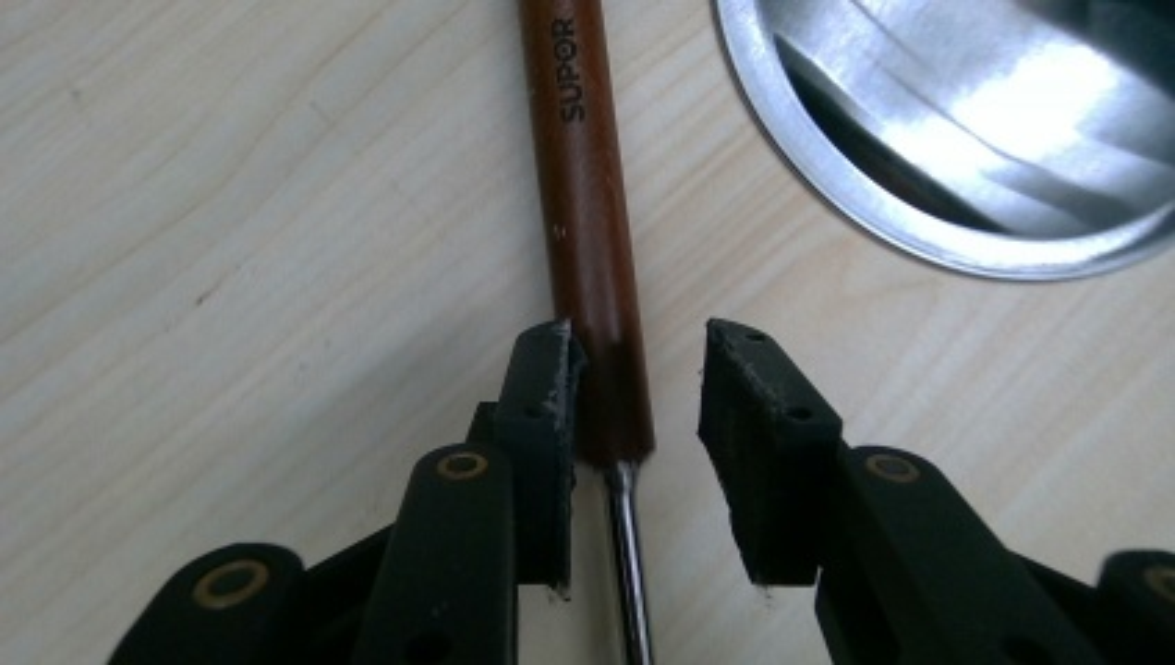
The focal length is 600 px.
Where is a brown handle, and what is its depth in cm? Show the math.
Position in the image: (577, 145)
Edge pixels: (548, 235), (628, 225)
Size in the image = √((628 − 548)² + (235 − 225)²) = 81 px
Physical size ≈ 1.7 cm
Distance from the camera = focal length × physical size / size in the image = 600 × 1.7 / 81 = 12.6 cm
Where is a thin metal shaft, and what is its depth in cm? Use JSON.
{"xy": [622, 472], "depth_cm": 12.1}
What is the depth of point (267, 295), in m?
0.129
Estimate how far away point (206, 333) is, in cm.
12.8
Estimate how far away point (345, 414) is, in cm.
12.9
